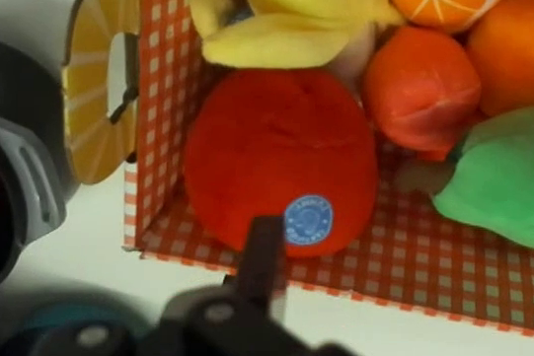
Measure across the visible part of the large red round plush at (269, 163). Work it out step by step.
Physical size ≈ 7.6 cm
Edges: (184, 163), (376, 163)
Size in the image = 376 − 184 = 192 px
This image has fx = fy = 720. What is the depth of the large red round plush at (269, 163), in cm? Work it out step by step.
Distance = focal length × physical size ÷ size in the image = 720 × 7.6 ÷ 192 = 28.5 cm
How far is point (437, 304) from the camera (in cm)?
30.4
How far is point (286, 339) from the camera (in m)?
0.106
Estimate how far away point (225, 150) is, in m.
0.271
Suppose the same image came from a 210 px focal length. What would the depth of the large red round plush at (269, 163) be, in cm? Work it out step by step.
Distance = focal length × physical size ÷ size in the image = 210 × 7.6 ÷ 192 = 8.3 cm
